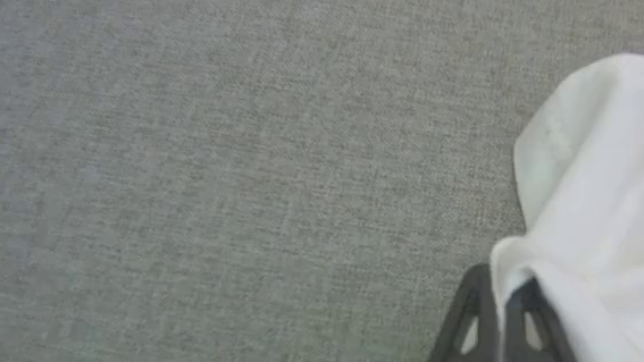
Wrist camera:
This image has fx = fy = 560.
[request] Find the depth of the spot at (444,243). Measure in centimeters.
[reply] 13.8 cm
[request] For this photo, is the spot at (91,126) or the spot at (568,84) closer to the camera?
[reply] the spot at (568,84)
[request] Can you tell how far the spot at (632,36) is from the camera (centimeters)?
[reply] 15.9 cm
